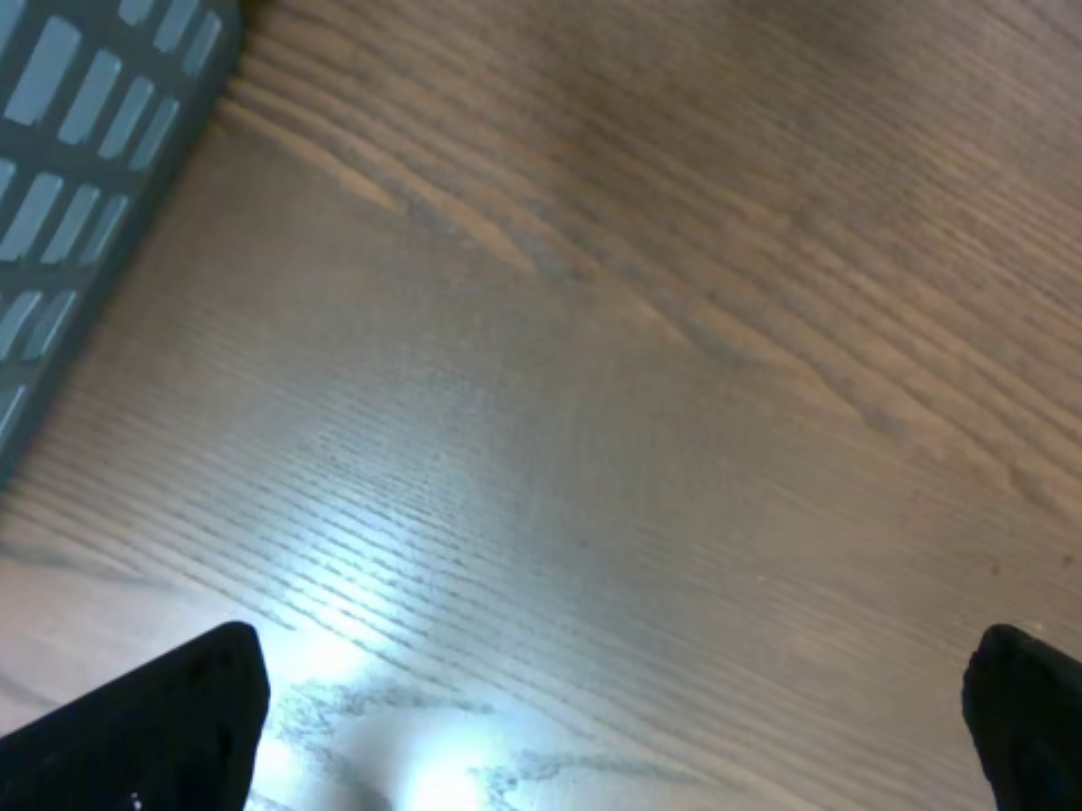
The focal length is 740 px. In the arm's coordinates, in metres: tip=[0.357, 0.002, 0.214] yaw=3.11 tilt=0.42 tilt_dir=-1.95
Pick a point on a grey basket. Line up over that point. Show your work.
Grey basket: pixel (50, 91)
Where the gripper would land: (533, 450)
Gap right in the image ≈ -0.125 m
Gap up in the image ≈ 0.105 m
Image right, in the arm's axes = (cos(yaw), sin(yaw)) = (cos(3.11), sin(3.11)) = (-1.000, 0.032)
Image up, in the arm's axes = (-sin(yaw), cos(yaw)) = (-0.032, -1.000)
Move = gap right · image right + gap up · image up = -0.125 · (-1.000, 0.032) + 0.105 · (-0.032, -1.000) = (0.122, -0.109) m
New position = tip + move = (0.357, 0.002) + (0.122, -0.109) = (0.479, -0.107) m
Length of the move = √(0.122² + (-0.109)²) = 0.164 m
Lined up before the move (within 0.02 m)? 0.164 ≥ 0.02, so no
